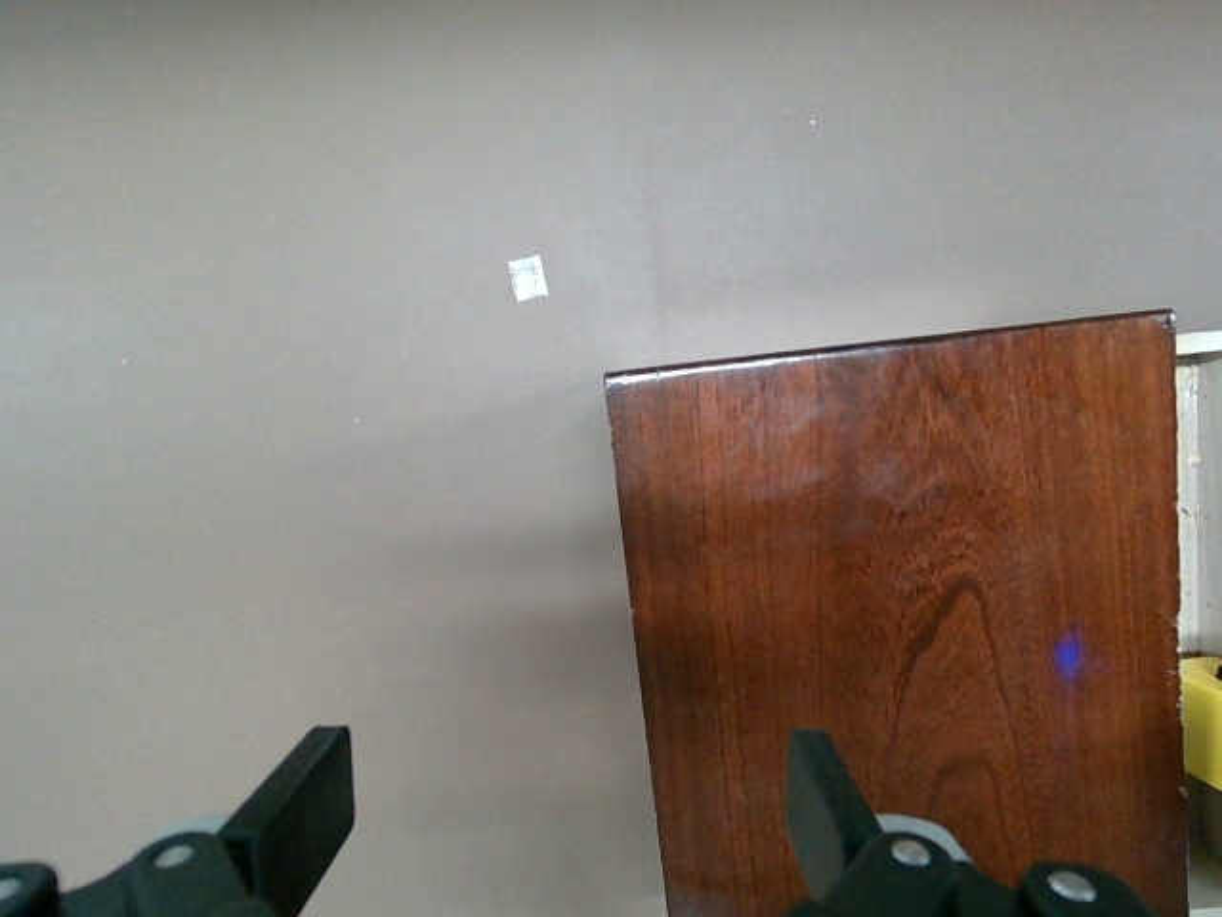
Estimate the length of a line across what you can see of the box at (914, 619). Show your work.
True span ~ 25.3 cm
Endpoints: (633, 625), (1176, 614)
Apparent span = sqrt((1176 - 633)**2 + (625 - 614)**2) = 543 px
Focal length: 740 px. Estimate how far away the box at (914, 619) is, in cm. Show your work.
Depth = focal length * true span / apparent span = 740 * 25.3 / 543 = 34.5 cm
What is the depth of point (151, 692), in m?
0.588
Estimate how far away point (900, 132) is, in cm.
51.5
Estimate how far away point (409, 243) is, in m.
0.536
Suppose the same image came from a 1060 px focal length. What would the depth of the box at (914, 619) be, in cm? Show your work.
Depth = focal length * true span / apparent span = 1060 * 25.3 / 543 = 49.4 cm
